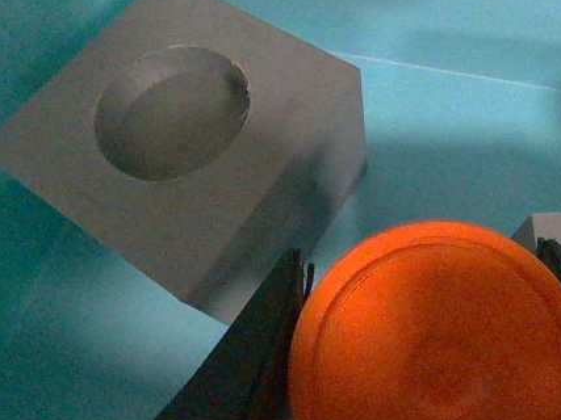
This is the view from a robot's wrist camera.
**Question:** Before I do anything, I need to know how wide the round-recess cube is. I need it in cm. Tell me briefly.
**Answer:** 11.7 centimetres wide.

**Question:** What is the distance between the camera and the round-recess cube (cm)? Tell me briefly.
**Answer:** Roughly 17.6 centimetres from the viewpoint.

